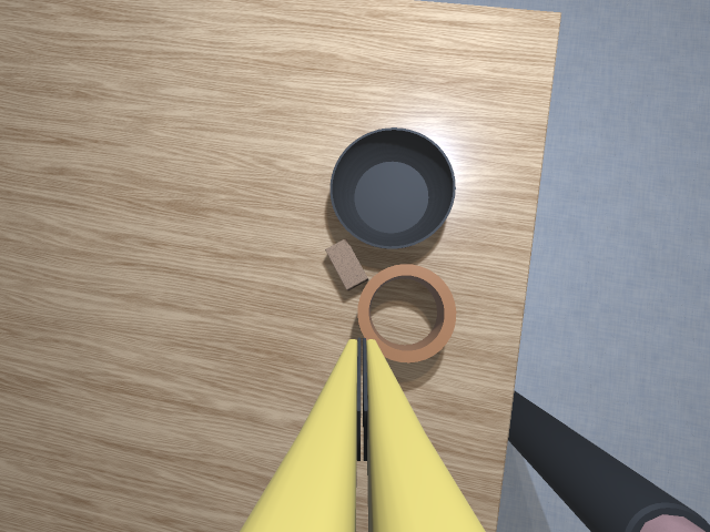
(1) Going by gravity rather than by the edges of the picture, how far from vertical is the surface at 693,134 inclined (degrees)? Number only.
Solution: 90
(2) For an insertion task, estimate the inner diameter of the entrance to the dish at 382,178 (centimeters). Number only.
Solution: 13.1
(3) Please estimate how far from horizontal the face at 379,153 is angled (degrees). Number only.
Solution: 48
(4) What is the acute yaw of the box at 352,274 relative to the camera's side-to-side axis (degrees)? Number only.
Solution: 62
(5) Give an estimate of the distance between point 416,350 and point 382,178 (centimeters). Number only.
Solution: 20.3
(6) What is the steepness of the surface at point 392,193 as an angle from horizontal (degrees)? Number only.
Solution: 0
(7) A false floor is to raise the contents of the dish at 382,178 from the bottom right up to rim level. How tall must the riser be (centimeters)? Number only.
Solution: 3.5
